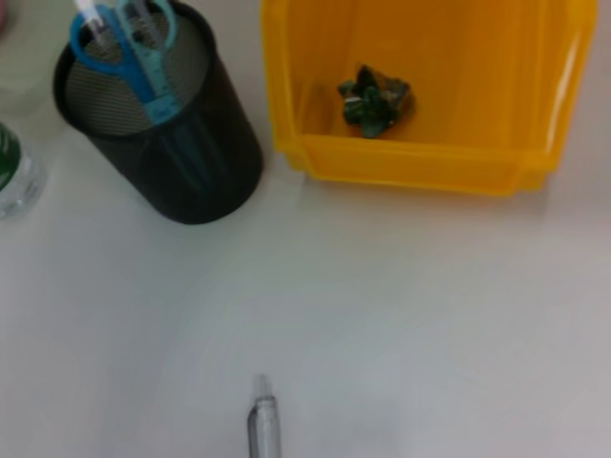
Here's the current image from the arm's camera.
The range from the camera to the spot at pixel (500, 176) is 291 mm.
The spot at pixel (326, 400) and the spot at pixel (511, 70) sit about 225 mm from each other.
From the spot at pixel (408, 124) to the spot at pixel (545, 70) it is 88 mm.
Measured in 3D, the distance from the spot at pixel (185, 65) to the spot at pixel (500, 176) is 174 mm.
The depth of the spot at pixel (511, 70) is 356 mm.
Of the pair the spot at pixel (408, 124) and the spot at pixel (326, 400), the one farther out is the spot at pixel (408, 124).
